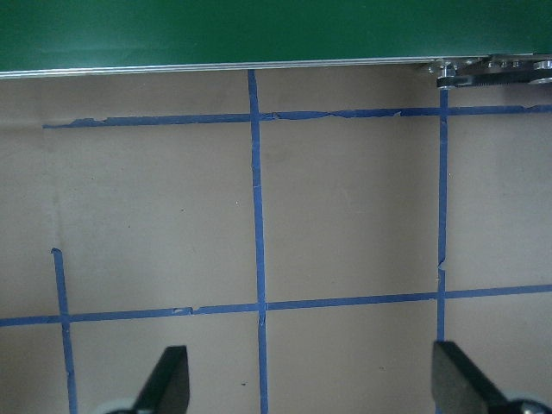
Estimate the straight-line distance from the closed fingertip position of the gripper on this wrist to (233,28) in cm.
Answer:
34.8

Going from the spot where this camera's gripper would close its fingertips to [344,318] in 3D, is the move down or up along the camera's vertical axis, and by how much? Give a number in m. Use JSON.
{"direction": "down", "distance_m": 0.089}

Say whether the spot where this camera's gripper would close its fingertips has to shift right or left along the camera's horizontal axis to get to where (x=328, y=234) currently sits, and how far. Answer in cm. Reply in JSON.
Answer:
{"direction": "right", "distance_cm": 5.2}

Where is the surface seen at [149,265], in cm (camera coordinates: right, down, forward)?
(-16.0, 7.3, 50.0)

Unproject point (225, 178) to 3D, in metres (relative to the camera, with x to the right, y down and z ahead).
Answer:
(-0.064, -0.035, 0.494)

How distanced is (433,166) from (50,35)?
1.492 feet

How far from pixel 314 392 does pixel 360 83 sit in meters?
0.41

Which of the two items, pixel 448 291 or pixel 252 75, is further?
pixel 448 291

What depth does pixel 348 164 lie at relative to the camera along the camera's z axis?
0.50 metres

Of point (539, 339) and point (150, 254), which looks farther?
point (539, 339)

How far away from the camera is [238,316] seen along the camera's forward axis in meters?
0.52

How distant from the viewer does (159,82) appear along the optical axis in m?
0.47

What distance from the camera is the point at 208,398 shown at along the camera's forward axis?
1.724 ft

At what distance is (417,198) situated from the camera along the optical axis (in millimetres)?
515

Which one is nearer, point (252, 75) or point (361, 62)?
point (361, 62)

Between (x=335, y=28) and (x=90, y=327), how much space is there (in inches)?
17.94

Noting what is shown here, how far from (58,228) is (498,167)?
55.7cm

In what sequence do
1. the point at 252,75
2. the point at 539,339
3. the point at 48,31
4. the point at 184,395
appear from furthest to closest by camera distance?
the point at 539,339, the point at 252,75, the point at 48,31, the point at 184,395

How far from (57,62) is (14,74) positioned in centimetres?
4.5

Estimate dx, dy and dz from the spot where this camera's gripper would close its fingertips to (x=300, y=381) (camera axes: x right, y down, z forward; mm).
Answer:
(18, 174, 372)

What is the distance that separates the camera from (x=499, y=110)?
509 mm

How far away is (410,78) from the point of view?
1.626ft

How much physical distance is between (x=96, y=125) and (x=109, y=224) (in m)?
0.12

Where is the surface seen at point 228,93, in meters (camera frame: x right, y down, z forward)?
(-0.060, -0.136, 0.482)

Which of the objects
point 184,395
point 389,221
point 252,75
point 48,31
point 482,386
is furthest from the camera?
point 389,221

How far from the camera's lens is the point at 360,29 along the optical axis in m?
0.41

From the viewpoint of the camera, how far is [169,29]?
0.40m
